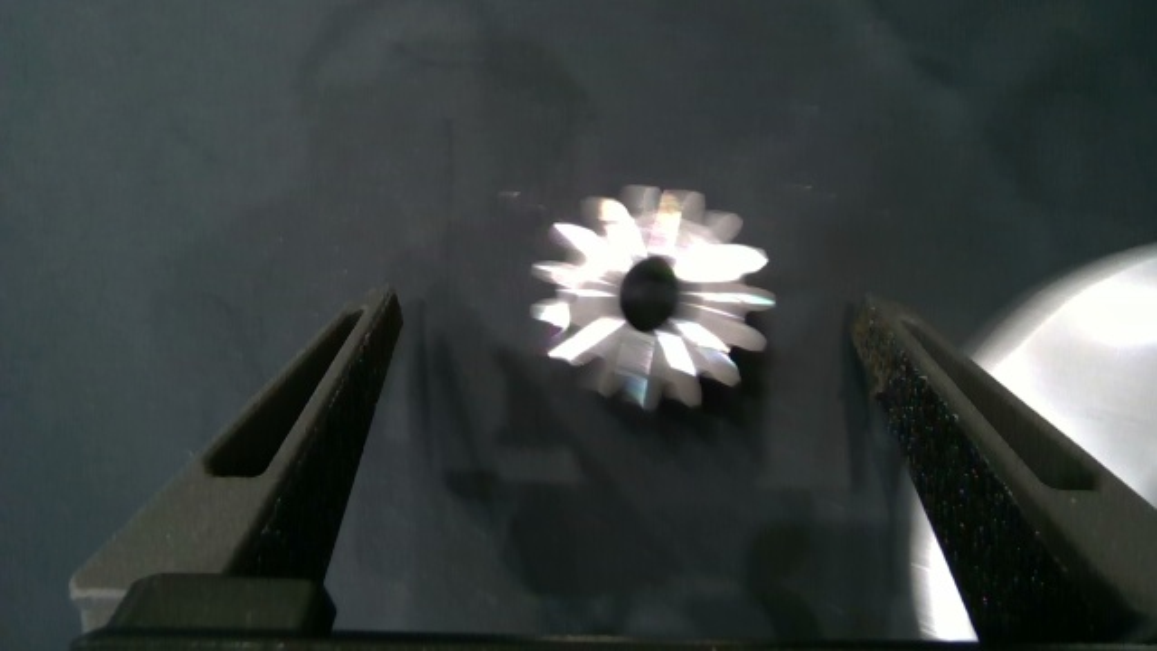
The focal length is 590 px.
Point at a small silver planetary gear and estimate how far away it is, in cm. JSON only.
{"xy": [653, 304], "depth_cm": 11.0}
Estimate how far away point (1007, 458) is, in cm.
8.0
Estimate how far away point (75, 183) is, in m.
0.142
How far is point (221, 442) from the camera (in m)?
0.080
